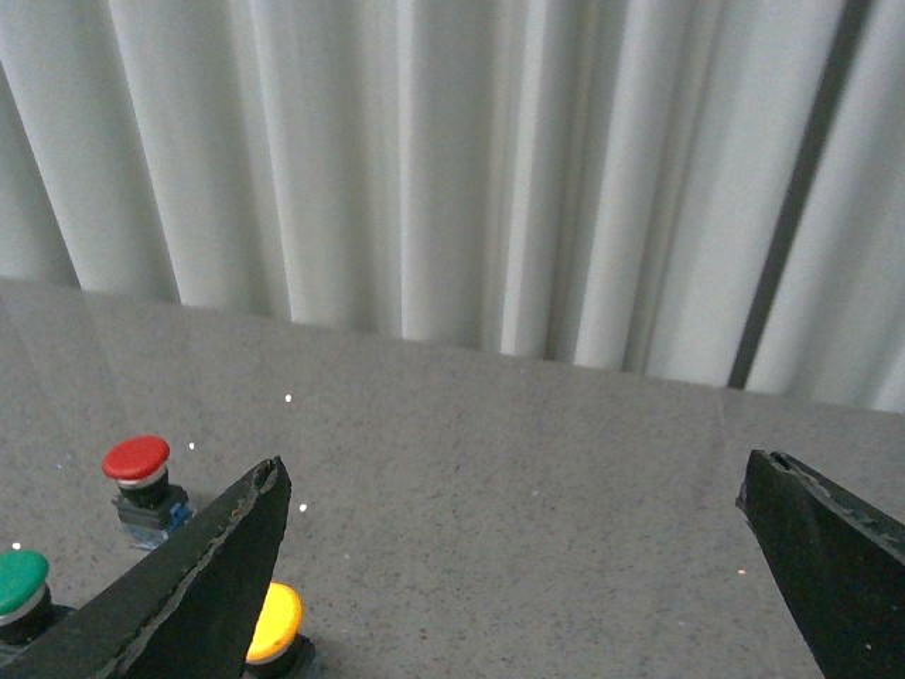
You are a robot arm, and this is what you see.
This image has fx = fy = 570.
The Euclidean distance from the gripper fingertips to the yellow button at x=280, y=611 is 221 millimeters.
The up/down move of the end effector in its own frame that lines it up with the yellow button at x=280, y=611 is 178 millimeters down.
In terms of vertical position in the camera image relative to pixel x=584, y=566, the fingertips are further up.
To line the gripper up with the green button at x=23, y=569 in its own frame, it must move 173 millimeters down.
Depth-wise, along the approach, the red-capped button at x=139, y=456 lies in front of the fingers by 197 millimeters.
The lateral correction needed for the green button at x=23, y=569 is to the left.
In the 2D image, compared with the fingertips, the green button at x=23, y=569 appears lower.
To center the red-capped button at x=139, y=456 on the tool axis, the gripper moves 209 millimeters left and 170 millimeters down.
